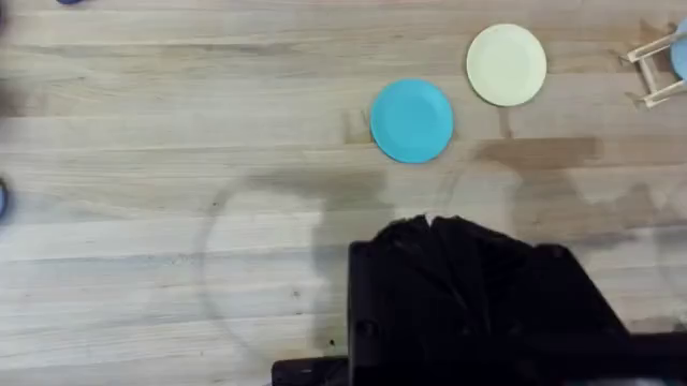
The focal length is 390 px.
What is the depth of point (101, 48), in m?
0.51
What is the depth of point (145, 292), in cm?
51.2
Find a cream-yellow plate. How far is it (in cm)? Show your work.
Location: (506, 65)
Edges: (506, 24), (506, 106)
Size in pixels = 106 - 24 = 82 px
Actual size: about 11.5 cm
Depth = focal length * actual size / size in pixels = 390 * 11.5 / 82 = 54.7 cm
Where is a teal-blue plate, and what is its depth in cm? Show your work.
Location: (411, 121)
Edges: (369, 121), (453, 121)
Size in pixels = 453 - 369 = 84 px
Actual size: about 11.6 cm
Depth = focal length * actual size / size in pixels = 390 * 11.6 / 84 = 53.9 cm
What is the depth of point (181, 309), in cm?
51.6
